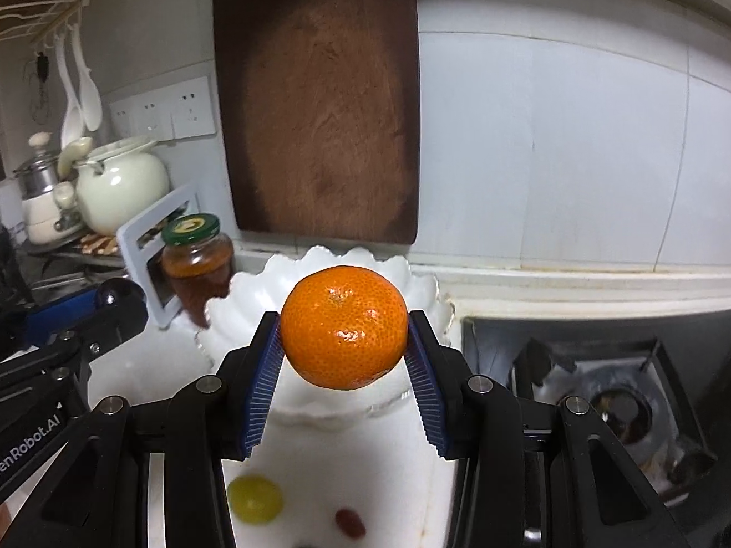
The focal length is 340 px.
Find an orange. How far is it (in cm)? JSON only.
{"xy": [344, 326], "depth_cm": 9.8}
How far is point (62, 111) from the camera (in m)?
0.482
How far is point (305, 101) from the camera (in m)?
0.397
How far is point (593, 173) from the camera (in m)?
0.358
